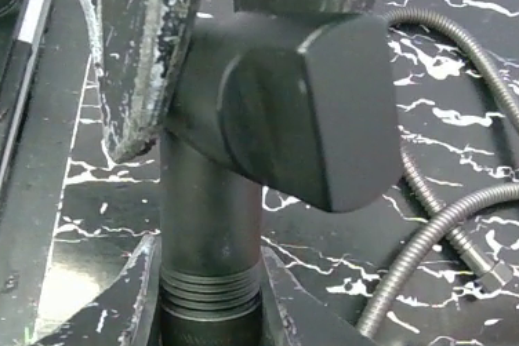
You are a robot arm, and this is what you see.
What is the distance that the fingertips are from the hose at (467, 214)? Close to 28 cm.
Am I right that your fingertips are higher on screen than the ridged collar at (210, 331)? Yes.
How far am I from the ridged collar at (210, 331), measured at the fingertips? Looks like 4 cm.
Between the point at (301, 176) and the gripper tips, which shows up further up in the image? In the image, the point at (301, 176) appears further up.
